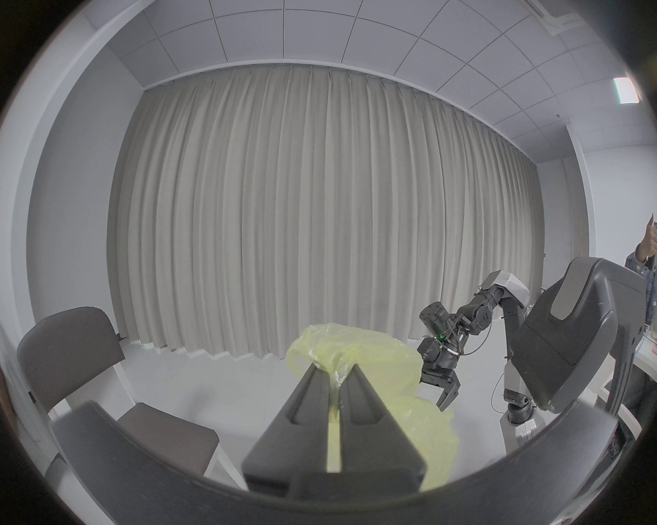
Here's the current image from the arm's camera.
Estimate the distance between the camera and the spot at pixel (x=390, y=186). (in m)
1.32
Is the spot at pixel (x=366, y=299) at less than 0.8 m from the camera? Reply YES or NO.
NO.
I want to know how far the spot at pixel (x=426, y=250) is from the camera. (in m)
1.43
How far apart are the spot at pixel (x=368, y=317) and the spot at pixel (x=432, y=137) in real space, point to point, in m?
1.79
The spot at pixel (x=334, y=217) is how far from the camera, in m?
1.35
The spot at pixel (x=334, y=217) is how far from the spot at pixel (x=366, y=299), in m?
0.71
